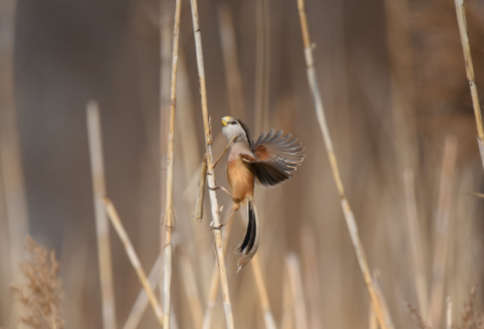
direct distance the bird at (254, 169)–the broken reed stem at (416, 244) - 0.403 metres.
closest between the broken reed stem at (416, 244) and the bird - The bird.
